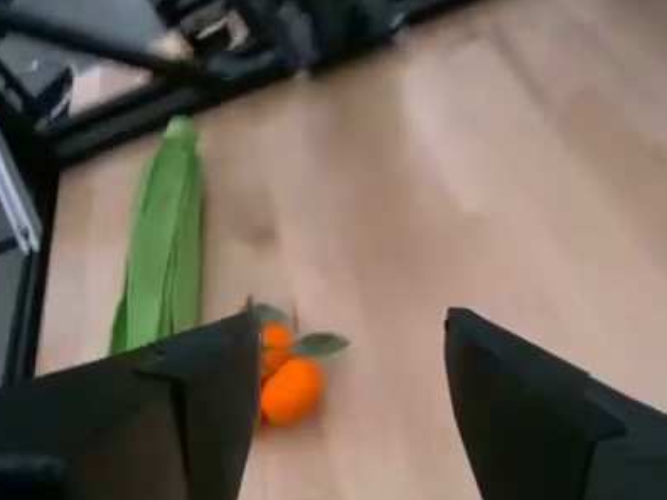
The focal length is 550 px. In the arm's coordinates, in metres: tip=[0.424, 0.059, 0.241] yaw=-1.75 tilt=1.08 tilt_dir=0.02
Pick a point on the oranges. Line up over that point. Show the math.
Oranges: at (287, 384)
Where the gripper would land: below the image
Error right in the image ~ -0.096 m
Error up in the image ~ 0.098 m
Image right, in the arm's axes = (cos(yaw), sin(yaw)) = (cos(-1.75), sin(-1.75)) = (-0.178, -0.984)
Image up, in the arm's axes = (-sin(yaw), cos(yaw)) = (0.984, -0.178)
Move = error right * image right + error up * image up = -0.096 * (-0.178, -0.984) + 0.098 * (0.984, -0.178) = (0.114, 0.077) m
Goal = tip + move = (0.424, 0.059) + (0.114, 0.077) = (0.538, 0.136) m
Distance to move = sqrt(0.114**2 + 0.077**2) = 0.138 m
Lined up before the move (within 0.02 m)? 0.138 >= 0.02, so no
